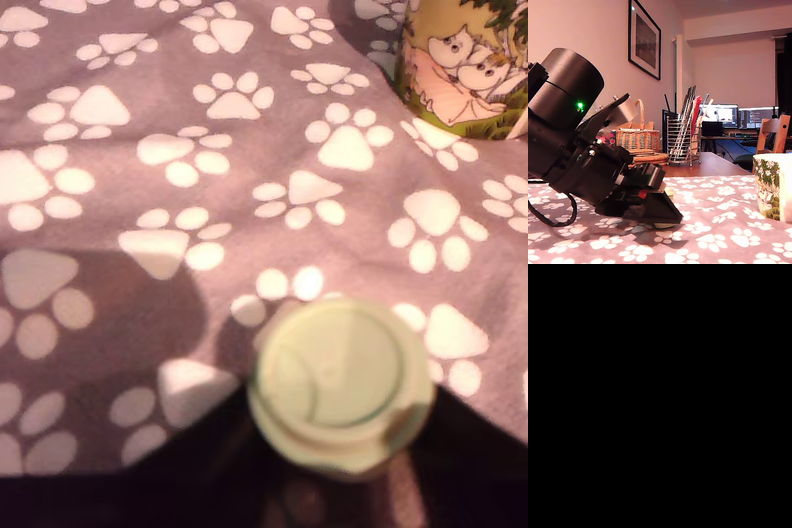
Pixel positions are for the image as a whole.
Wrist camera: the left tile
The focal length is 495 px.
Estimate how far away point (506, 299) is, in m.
0.158
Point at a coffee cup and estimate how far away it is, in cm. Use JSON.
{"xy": [480, 60], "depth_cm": 18.0}
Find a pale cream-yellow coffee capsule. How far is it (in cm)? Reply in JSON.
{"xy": [341, 380], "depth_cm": 8.9}
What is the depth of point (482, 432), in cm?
8.9
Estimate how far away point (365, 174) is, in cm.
18.2
